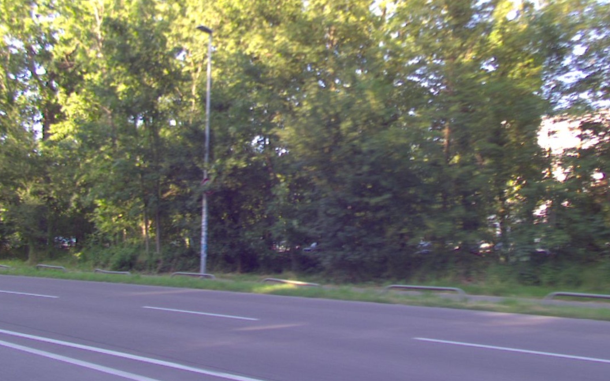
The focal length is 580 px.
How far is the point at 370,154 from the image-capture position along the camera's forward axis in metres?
15.4

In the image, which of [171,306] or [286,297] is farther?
[286,297]

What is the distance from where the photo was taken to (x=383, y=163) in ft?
52.2

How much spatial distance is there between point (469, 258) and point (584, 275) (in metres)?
3.18

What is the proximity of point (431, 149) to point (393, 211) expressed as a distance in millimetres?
4243

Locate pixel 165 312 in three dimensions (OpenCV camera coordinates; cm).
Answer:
(-261, 222, 1075)

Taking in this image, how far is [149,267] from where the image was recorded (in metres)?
22.8

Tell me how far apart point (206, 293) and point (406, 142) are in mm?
6814

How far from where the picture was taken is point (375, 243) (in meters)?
16.2

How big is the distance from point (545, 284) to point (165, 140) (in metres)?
16.8

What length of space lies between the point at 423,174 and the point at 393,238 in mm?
2385

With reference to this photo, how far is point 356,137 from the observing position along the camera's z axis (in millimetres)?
16226

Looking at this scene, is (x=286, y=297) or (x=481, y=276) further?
(x=481, y=276)

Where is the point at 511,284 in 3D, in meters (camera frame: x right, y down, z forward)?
(5.28, 2.34, 14.57)

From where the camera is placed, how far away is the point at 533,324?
896 cm

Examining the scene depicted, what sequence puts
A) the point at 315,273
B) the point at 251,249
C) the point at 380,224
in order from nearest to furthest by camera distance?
the point at 380,224 < the point at 251,249 < the point at 315,273

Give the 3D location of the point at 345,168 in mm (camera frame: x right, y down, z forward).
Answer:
(1185, -615, 16650)

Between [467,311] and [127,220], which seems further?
[127,220]

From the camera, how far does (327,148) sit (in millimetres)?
16570

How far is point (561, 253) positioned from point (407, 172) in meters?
5.83

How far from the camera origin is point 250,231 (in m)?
21.0

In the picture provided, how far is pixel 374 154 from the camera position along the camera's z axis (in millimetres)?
15475

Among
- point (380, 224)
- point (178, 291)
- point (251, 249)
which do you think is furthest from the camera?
point (251, 249)
